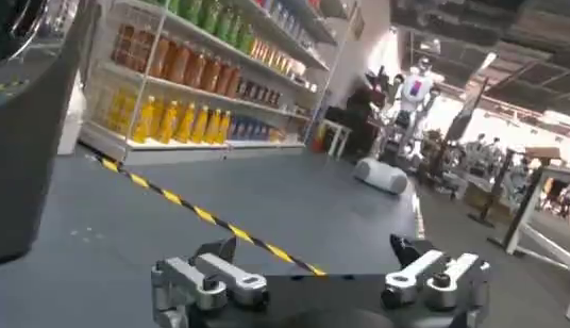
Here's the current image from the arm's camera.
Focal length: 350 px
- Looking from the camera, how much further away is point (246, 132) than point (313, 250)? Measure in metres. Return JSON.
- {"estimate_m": 1.45}
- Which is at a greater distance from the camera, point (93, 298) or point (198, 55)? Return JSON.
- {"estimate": "point (198, 55)"}
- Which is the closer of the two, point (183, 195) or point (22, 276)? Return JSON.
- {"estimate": "point (22, 276)"}
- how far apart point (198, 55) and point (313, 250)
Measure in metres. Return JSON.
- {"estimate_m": 1.20}
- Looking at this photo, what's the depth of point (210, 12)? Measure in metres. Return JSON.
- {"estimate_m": 1.89}
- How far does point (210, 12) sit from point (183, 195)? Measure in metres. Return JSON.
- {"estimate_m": 0.99}
